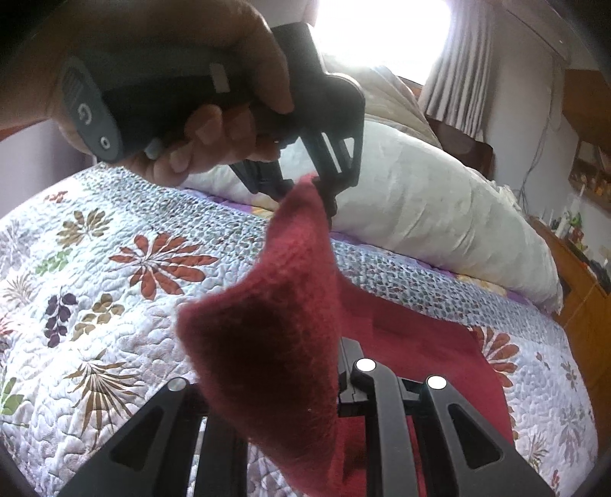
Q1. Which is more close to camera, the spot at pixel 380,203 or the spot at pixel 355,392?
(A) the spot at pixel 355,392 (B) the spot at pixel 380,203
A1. A

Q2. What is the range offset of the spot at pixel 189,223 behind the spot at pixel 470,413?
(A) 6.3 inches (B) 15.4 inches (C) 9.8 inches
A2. B

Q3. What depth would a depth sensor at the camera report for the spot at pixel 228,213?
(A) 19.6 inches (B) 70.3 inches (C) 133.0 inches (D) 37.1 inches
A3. A

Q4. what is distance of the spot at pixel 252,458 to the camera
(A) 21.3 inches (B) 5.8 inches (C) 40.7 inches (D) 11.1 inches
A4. B

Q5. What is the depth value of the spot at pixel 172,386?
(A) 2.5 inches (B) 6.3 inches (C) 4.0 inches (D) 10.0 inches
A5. A

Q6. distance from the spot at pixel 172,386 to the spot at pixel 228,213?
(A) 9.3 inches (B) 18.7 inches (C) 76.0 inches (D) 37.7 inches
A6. B

